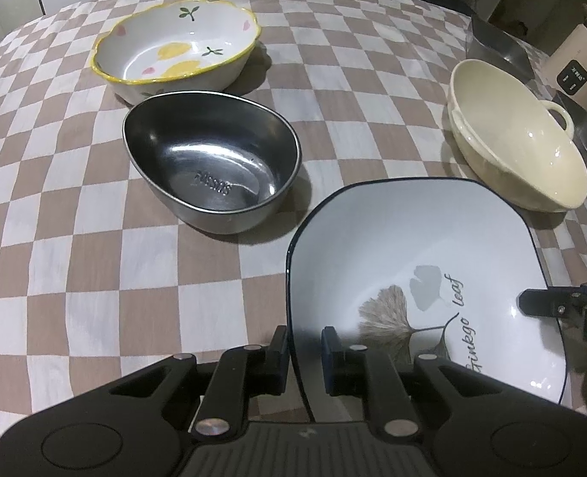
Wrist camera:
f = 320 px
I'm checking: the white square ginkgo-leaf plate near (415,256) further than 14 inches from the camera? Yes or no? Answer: no
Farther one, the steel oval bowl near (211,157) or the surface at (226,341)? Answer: the steel oval bowl near (211,157)
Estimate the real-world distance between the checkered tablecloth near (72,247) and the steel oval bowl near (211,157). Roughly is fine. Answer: 5 inches
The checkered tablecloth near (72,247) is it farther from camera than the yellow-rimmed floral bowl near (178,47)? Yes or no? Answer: no
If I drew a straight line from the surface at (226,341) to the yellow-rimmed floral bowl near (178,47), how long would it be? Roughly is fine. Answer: 11 inches
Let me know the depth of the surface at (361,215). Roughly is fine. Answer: 7 inches
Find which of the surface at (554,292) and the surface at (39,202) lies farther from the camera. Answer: the surface at (39,202)
